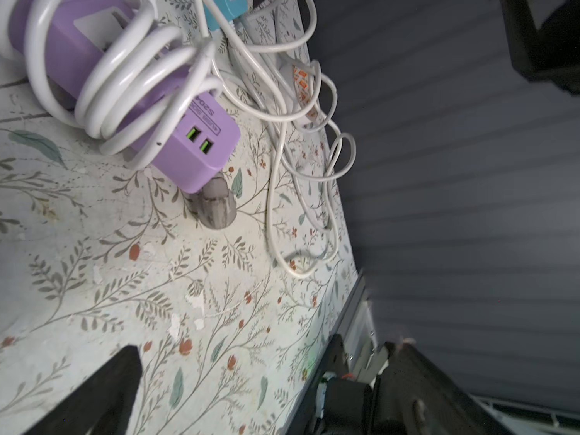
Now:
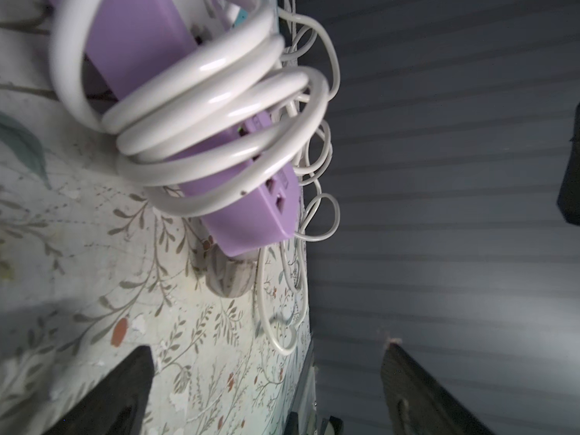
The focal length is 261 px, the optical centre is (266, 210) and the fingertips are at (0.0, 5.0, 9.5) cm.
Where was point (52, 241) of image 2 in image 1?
[76, 198]
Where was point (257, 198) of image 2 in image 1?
[179, 146]
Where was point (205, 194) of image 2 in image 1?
[140, 151]
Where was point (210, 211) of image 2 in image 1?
[147, 162]
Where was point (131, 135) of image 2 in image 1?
[88, 126]
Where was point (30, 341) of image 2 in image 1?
[76, 252]
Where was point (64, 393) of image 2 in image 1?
[103, 281]
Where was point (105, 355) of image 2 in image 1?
[127, 265]
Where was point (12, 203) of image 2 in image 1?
[47, 179]
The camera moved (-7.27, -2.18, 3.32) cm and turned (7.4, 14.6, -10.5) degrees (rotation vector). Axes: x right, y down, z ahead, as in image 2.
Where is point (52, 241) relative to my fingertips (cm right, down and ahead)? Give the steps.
Match in image 1: (76, 198)
Lens distortion: small
With the camera's turn undone = (76, 198) rotated by (-7.4, -14.6, 10.5) degrees = (-46, 182)
Parallax in x = -46 - 52 = -98 px
Pixels from centre = -46 - 266 = -312 px
Depth = (focal length * move right - pixels from centre * move ahead) / parallax = (261 * (-7.27) - (-312) * 3.32) / (-98) = (-1897.47 - (-1035.84)) / (-98) = -861.63 / (-98) = 8.8 cm
Right of the camera = (x - centre x) * depth / focal length = (52 - 266) * 8.8 / 261 = -7.2 cm
Down from the camera = (y - centre y) * depth / focal length = (241 - 210) * 8.8 / 261 = 1.0 cm
Offset = (right, down, depth) - fingertips = (-7.2, 1.0, 8.8) - (0.0, 5.0, 9.5) = (-7.2, -4.0, -0.7) cm
Is that point where the fingertips would close? no
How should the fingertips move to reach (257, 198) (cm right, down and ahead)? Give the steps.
Match in image 1: (179, 146)
Lens distortion: small
With the camera's turn undone = (179, 146) rotated by (-7.4, -14.6, 10.5) degrees = (113, 153)
Parallax in x = 113 - 257 = -144 px
Pixels from centre = 113 - 266 = -153 px
Depth = (focal length * move right - pixels from centre * move ahead) / parallax = (261 * (-7.27) - (-153) * 3.32) / (-144) = (-1897.47 - (-507.96)) / (-144) = -1389.51 / (-144) = 9.6 cm
Right of the camera = (x - centre x) * depth / focal length = (257 - 266) * 9.6 / 261 = -0.3 cm
Down from the camera = (y - centre y) * depth / focal length = (198 - 210) * 9.6 / 261 = -0.4 cm
Offset = (right, down, depth) - fingertips = (-0.3, -0.4, 9.6) - (0.0, 5.0, 9.5) = (-0.3, -5.4, 0.1) cm
Is that point where the fingertips would close? no
